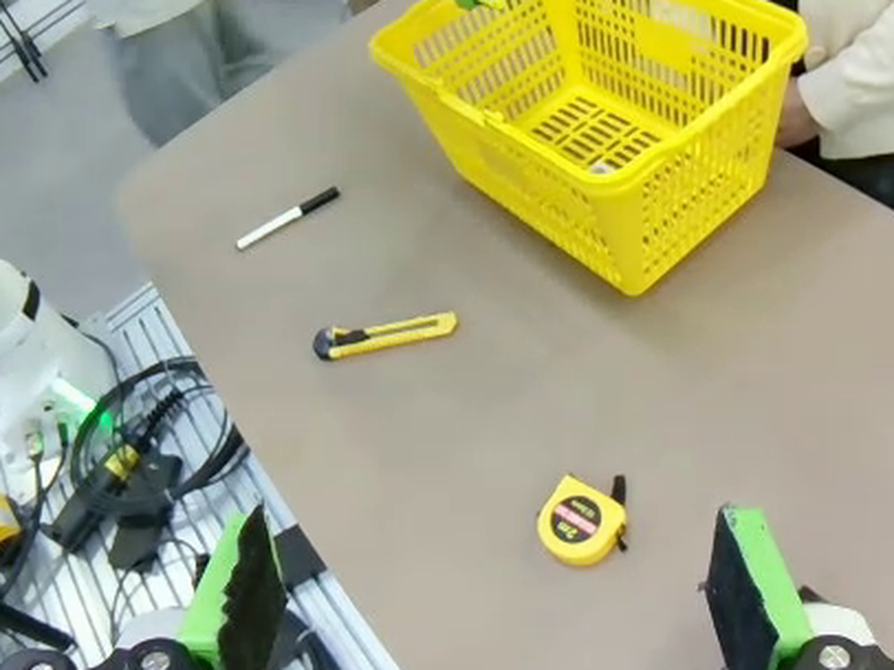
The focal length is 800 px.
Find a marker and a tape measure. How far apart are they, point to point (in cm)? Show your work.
Marker: pixel (304, 208), depth ≈ 91.2 cm
Tape measure: pixel (580, 521), depth ≈ 57.4 cm
Offset in the image plane ≈ 38.3 cm
Depth offset = 91.2 − 57.4 = 33.8 cm
Distance = √(offset in the image plane² + depth offset²) = √(38.3² + 33.8²) = 51.1 cm
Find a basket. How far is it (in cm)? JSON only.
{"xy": [608, 102], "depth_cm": 88.3}
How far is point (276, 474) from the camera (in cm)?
69.6
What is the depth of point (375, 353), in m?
0.76
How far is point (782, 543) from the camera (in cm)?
54.1
